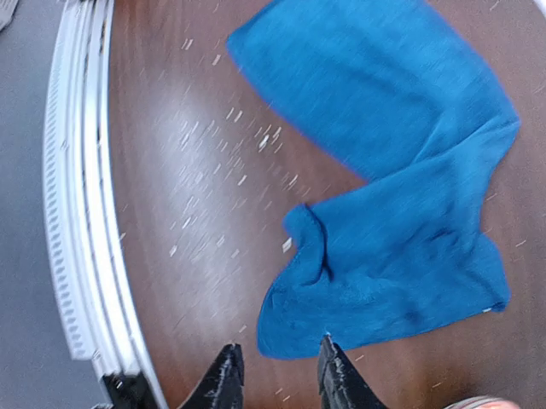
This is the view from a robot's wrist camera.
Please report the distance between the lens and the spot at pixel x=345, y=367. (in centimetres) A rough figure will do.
around 7 centimeters
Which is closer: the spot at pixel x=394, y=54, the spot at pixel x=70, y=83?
the spot at pixel x=394, y=54
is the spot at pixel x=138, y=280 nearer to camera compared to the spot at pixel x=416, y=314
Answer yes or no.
no
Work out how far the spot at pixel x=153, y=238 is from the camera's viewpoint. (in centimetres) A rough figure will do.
around 29 centimeters
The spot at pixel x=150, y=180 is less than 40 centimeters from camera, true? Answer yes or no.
yes
